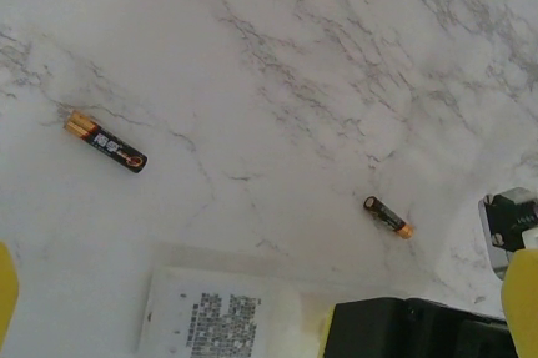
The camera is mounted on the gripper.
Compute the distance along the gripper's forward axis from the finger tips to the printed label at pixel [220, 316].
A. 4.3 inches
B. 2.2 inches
A.
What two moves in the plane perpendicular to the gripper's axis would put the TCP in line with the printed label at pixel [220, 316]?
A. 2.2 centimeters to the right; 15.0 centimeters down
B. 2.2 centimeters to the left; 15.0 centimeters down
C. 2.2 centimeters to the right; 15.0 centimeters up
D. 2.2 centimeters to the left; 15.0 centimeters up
B.
